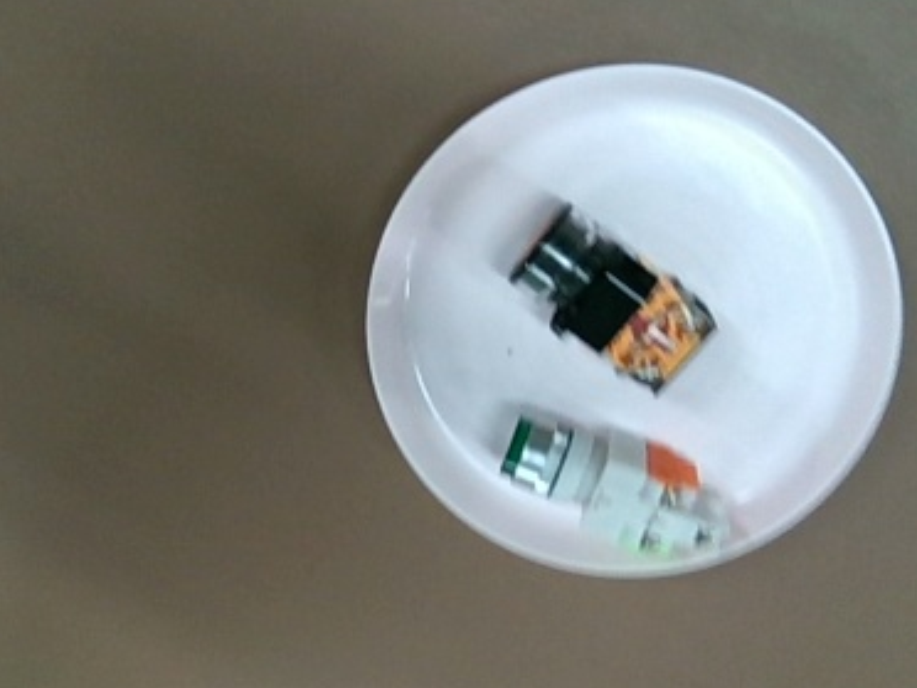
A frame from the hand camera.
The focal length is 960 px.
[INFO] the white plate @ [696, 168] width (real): 7in
